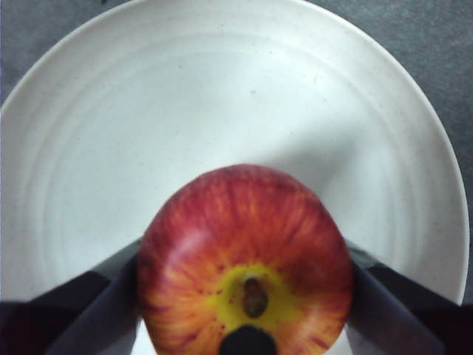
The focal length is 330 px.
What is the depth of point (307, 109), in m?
0.167
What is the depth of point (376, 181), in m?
0.155
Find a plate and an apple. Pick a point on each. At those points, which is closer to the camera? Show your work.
Plate: pixel (147, 112), depth ≈ 16.9 cm
Apple: pixel (244, 258), depth ≈ 8.9 cm
Depths: 8.9 < 16.9
Closer: apple
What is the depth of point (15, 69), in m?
0.175
